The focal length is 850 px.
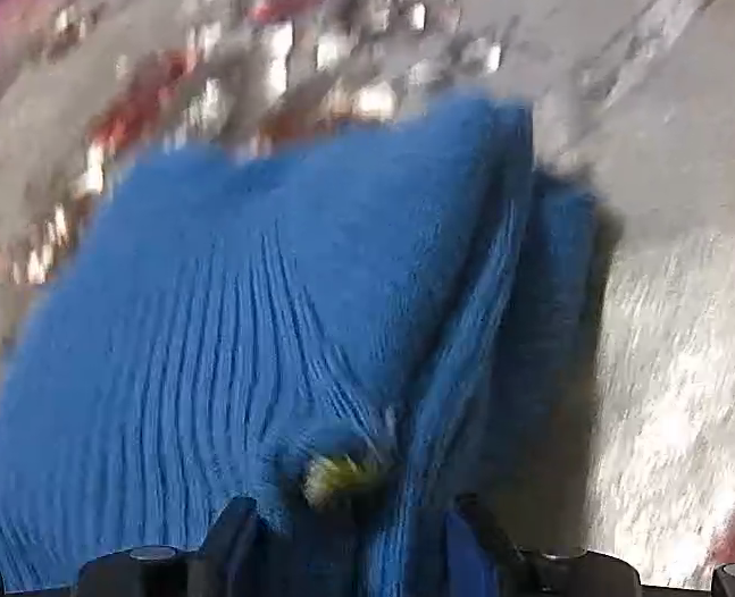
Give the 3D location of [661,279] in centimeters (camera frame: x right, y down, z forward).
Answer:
(7.7, -0.5, 21.2)

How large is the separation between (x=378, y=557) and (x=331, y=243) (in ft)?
0.290

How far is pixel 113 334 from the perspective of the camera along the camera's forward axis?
21.5cm

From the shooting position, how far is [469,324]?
0.189 m

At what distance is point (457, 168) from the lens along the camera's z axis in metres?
0.210

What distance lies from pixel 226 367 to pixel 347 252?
0.040 meters

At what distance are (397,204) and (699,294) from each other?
0.079 metres

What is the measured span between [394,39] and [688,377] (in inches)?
9.87

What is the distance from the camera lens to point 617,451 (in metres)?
0.194

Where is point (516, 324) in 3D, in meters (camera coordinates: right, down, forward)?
(0.036, 0.006, 0.205)

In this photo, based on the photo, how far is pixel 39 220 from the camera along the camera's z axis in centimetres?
52.3

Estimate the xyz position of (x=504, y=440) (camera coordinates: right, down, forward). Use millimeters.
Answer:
(32, 33, 196)

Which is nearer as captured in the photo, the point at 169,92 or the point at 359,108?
the point at 359,108

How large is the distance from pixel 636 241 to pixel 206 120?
29.3 centimetres

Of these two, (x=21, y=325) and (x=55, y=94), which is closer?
(x=21, y=325)

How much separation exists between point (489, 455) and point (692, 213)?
88 millimetres

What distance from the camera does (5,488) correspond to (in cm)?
19.1

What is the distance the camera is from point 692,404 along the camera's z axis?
0.188 m

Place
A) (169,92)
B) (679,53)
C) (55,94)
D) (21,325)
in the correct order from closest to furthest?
(679,53), (21,325), (169,92), (55,94)

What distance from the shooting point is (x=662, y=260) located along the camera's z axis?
0.215 meters

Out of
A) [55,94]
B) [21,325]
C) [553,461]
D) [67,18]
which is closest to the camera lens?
[553,461]

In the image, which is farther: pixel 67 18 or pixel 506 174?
pixel 67 18

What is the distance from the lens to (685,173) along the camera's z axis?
0.227 m
